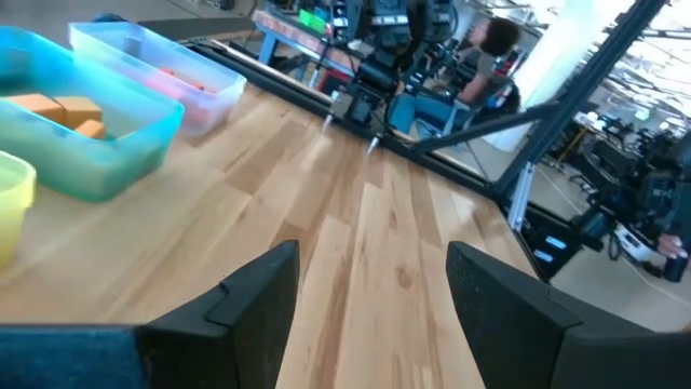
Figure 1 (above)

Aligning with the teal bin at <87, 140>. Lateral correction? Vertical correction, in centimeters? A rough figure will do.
20 cm to the left; 1 cm up.
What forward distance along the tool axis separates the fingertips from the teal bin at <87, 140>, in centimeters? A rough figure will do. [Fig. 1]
Roughly 16 cm.
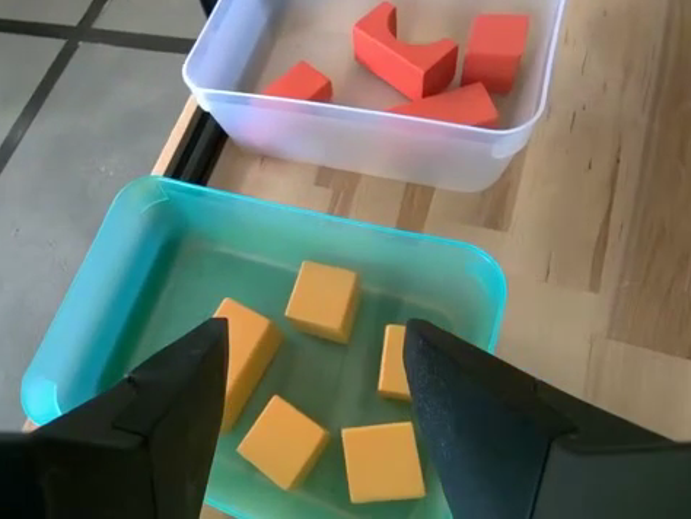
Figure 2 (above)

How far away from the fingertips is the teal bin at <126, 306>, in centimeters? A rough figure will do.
Roughly 18 cm.
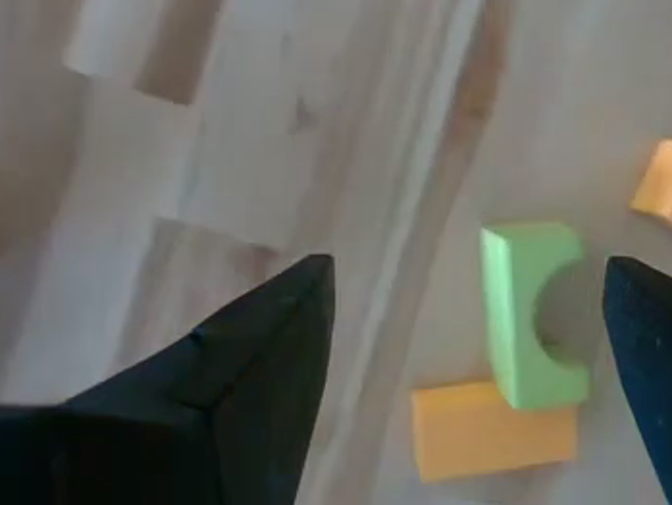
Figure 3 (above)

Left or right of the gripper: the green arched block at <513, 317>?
Right.
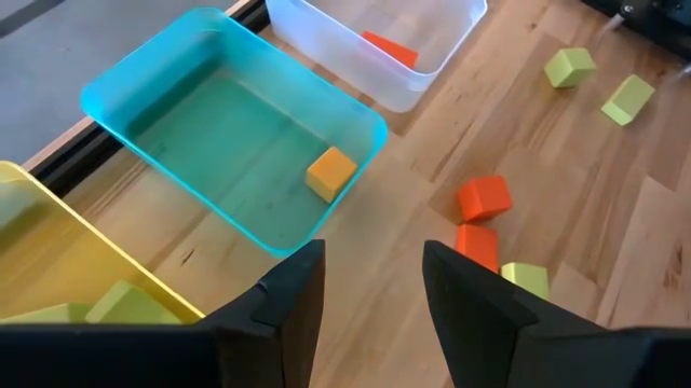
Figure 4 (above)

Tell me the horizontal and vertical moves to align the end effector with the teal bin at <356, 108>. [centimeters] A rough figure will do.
0 cm to the left; 3 cm up.
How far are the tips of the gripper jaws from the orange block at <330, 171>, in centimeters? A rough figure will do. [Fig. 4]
Roughly 17 cm.
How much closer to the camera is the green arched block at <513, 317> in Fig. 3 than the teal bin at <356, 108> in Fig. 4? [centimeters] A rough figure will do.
5 cm.
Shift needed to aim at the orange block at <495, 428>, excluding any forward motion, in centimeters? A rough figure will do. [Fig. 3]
2 cm to the right; 11 cm down.
